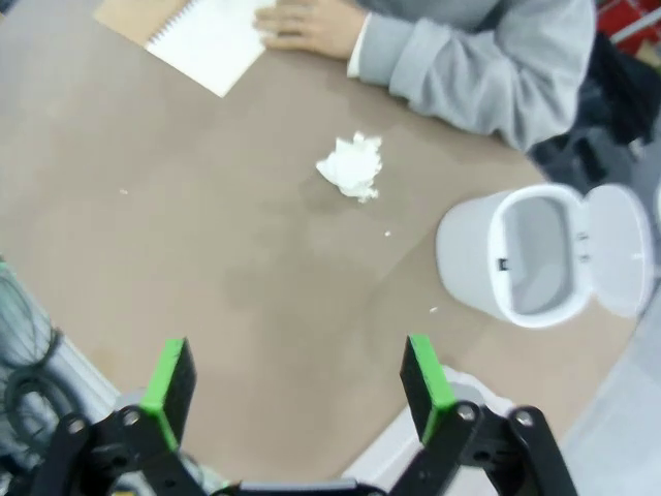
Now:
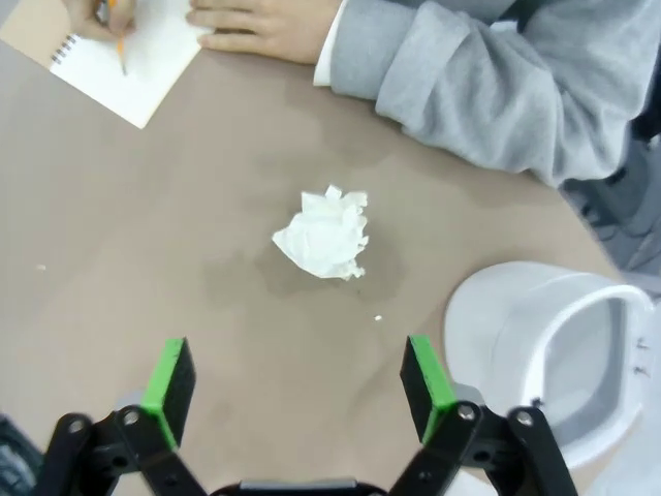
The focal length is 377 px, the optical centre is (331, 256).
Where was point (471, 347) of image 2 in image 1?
[457, 246]
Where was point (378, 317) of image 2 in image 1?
[387, 233]
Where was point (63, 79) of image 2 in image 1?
[157, 56]
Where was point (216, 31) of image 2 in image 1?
[276, 35]
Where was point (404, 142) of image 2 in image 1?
[408, 115]
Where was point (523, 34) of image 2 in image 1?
[488, 41]
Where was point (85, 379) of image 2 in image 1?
[152, 286]
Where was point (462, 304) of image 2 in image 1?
[450, 223]
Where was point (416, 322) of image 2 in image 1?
[416, 240]
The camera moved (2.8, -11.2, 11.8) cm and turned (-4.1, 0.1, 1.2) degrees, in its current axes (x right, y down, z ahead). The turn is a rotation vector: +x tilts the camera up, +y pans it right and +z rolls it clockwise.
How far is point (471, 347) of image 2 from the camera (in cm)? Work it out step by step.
In image 1: (457, 246)
Lens distortion: too large to triangulate
Estimated depth ≈ 27.0 cm
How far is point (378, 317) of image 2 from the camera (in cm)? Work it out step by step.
In image 1: (387, 233)
Lens distortion: small
With the camera's turn undone = (387, 233) rotated by (4.1, -0.1, -1.2) degrees = (386, 205)
Disparity in y = 205 − 317 = -112 px
Pixels from centre = 205 − 256 = -51 px
Depth = (focal length × move down − pixels from centre × move ahead) ÷ disparity = (377 × (-11.2) − (-51) × 11.8) ÷ (-112) = (-4222.4 − (-601.8)) ÷ (-112) = -3620.6 ÷ (-112) = 32.3 cm
